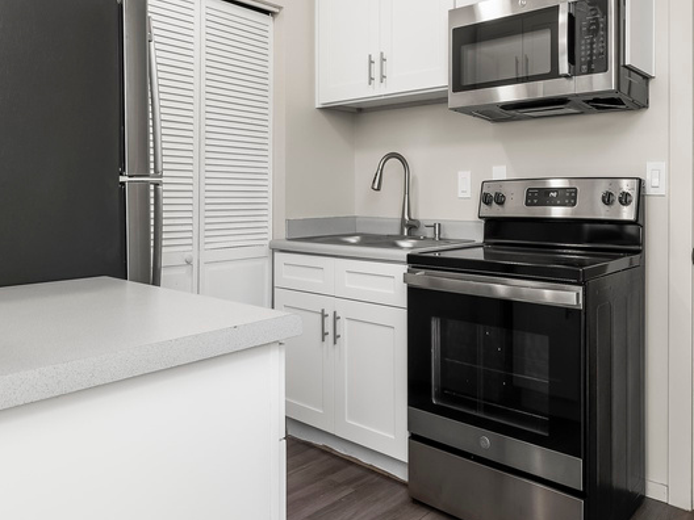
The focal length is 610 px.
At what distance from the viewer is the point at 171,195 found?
2.70 m

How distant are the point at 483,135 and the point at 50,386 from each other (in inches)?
93.2

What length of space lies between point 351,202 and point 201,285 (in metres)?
1.01

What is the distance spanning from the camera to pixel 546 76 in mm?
2093

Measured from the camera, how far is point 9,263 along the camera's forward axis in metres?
1.41

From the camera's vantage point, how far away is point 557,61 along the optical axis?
2.03 m

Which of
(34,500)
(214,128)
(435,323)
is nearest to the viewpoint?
(34,500)

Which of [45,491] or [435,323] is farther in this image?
[435,323]

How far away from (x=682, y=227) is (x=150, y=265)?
5.86 ft

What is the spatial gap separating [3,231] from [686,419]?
219 cm

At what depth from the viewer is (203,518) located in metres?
0.97

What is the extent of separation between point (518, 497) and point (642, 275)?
0.90 meters

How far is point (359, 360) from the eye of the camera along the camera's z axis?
102 inches

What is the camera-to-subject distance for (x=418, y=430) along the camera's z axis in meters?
2.28

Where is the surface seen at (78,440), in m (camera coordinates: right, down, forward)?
(-0.33, 0.22, 0.84)

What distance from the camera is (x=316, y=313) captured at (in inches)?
110

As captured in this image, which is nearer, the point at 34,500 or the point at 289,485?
the point at 34,500

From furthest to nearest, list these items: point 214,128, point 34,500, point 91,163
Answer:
point 214,128
point 91,163
point 34,500

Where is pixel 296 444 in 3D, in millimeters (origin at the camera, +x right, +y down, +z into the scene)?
(-210, 828, 2951)

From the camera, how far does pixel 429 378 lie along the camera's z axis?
2.23 metres

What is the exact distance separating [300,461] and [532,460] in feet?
3.75

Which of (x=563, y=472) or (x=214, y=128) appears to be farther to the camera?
(x=214, y=128)

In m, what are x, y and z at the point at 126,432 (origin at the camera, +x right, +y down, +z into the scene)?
(-0.28, 0.22, 0.88)
